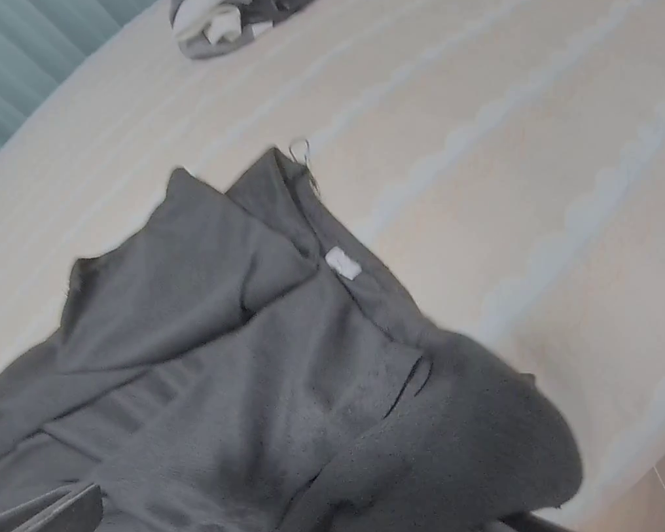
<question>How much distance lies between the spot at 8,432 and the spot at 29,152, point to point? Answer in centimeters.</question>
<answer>72.1 centimeters</answer>
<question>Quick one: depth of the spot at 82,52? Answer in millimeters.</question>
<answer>1089 millimeters</answer>
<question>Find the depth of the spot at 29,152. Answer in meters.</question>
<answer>0.571 meters</answer>
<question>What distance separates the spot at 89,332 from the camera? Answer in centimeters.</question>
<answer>18.9 centimeters</answer>
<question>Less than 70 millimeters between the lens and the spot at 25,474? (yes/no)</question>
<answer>no</answer>
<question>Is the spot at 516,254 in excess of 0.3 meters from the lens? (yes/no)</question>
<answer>no</answer>
